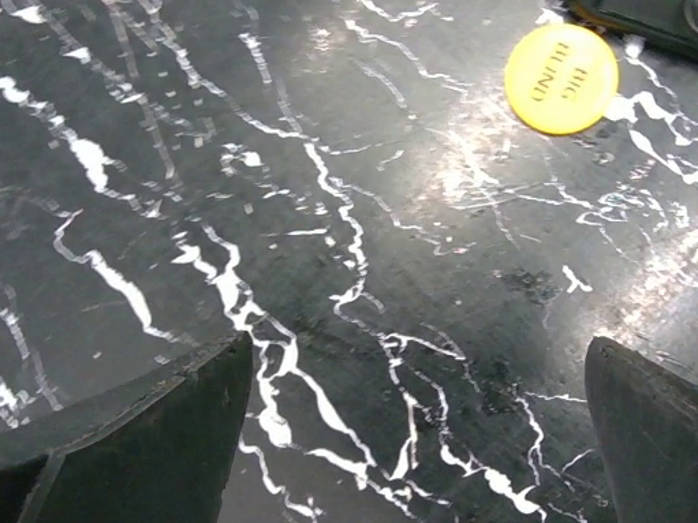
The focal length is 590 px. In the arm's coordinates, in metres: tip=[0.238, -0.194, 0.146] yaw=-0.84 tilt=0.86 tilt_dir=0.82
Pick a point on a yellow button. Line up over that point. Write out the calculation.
Yellow button: at (562, 75)
Going straight down, the gripper lands at: (449, 308)
Gap right in the picture ≈ 0.050 m
Gap up in the picture ≈ 0.105 m
Picture right, in the arm's axes = (cos(yaw), sin(yaw)) = (cos(-0.84), sin(-0.84)) = (0.667, -0.745)
Picture up, in the arm's axes = (-sin(yaw), cos(yaw)) = (0.745, 0.667)
Move = gap right · picture right + gap up · picture up = 0.050 · (0.667, -0.745) + 0.105 · (0.745, 0.667) = (0.112, 0.033) m
Target = tip + move = (0.238, -0.194) + (0.112, 0.033) = (0.350, -0.161) m
Distance to move = √(0.112² + 0.033²) = 0.117 m
Lined up before moving (within 0.02 m)? 0.117 ≥ 0.02, so no
